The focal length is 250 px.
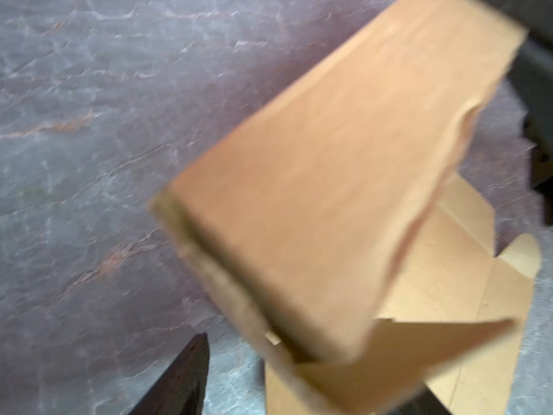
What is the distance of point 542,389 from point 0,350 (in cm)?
38.8

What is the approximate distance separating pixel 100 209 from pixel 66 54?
12.6 cm

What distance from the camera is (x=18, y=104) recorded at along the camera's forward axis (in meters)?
0.18

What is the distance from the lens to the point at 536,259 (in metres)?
0.25

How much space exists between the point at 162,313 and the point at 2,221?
11.0 centimetres

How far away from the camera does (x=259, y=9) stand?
0.27m

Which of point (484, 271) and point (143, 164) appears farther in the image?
point (484, 271)

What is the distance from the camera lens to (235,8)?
0.26 metres

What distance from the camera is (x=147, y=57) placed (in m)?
0.22

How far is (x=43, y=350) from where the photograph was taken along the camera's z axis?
0.486 feet

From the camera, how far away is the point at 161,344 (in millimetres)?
161

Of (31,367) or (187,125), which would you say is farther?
(187,125)

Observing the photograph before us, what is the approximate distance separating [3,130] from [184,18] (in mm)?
167

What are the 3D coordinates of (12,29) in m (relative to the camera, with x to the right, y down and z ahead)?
(-0.202, -0.128, 0.201)

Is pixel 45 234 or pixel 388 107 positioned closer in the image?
pixel 388 107

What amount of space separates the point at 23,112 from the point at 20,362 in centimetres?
15.1

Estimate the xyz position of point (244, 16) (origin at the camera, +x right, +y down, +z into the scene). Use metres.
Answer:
(-0.032, -0.186, 0.262)

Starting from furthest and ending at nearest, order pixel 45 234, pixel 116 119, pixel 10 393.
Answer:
pixel 116 119 > pixel 45 234 > pixel 10 393

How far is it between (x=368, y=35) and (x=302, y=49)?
0.23 m

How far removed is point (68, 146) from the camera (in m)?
0.18

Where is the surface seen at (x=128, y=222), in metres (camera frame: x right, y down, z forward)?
(-0.100, 0.009, 0.178)

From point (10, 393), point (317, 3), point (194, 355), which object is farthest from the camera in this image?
point (317, 3)

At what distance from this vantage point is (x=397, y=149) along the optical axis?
0.05 meters
